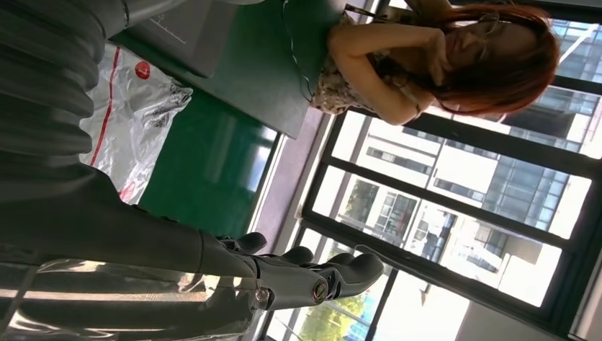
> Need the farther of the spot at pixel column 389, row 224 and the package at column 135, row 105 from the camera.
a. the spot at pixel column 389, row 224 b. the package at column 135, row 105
a.
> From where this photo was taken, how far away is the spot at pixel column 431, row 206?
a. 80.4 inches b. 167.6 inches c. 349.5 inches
a.
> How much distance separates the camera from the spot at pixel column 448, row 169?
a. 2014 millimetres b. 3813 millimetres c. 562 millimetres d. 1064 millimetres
a.
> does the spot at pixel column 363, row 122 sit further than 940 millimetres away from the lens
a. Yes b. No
a.
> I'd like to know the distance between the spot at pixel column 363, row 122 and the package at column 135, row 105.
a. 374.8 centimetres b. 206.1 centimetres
b.
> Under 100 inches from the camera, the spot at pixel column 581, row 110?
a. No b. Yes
b.
